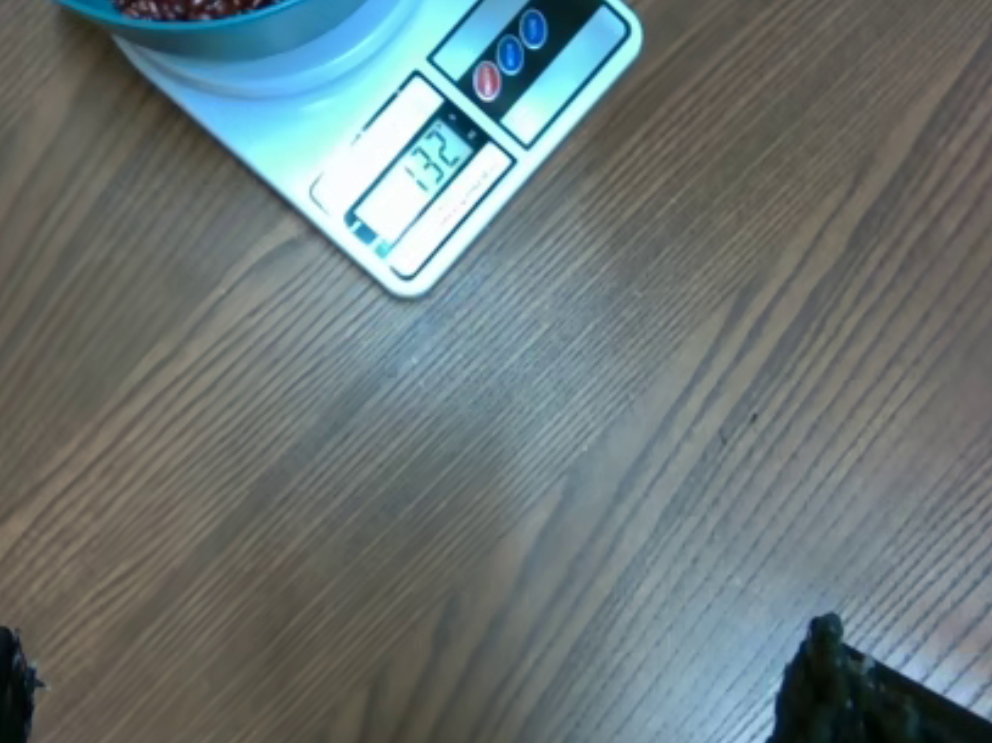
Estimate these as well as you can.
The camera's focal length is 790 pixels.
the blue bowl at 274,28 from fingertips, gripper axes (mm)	left by 46 / up by 66 / forward by 214
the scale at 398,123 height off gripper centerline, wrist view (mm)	up by 29
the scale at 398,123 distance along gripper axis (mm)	264
